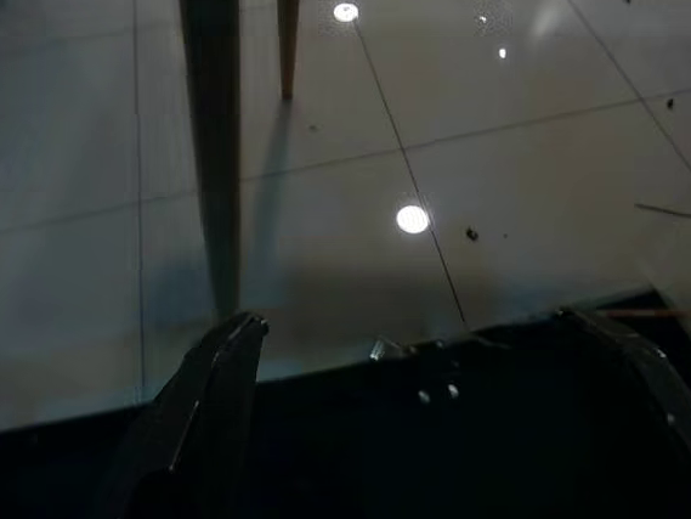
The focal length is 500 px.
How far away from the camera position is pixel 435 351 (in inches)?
29.89

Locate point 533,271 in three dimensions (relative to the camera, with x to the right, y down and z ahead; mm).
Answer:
(350, 23, 916)

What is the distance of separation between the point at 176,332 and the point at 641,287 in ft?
2.76

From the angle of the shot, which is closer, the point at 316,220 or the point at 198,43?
the point at 198,43

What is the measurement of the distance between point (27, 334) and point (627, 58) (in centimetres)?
137.0

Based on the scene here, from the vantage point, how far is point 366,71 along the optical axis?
3.699 feet

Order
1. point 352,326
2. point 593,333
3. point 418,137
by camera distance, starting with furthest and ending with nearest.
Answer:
1. point 418,137
2. point 352,326
3. point 593,333

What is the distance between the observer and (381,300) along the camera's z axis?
897 mm

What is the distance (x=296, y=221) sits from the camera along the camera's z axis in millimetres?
966

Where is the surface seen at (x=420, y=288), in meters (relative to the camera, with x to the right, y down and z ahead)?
(0.138, 0.053, 0.906)

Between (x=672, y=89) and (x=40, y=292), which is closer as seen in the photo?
(x=40, y=292)

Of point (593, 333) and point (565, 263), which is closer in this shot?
point (593, 333)

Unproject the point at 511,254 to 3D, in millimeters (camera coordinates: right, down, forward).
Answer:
(315, -9, 932)

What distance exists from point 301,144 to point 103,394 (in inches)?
23.36

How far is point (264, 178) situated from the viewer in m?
1.01

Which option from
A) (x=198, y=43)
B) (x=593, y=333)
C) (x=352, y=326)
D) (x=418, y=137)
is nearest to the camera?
(x=593, y=333)

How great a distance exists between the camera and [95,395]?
839mm

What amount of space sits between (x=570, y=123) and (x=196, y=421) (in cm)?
114.7

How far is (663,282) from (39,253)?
3.801ft

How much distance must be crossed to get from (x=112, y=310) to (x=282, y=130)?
1.594 ft

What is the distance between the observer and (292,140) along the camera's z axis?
1.05 metres

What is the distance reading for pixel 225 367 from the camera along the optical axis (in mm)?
88

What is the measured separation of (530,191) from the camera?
0.98 metres
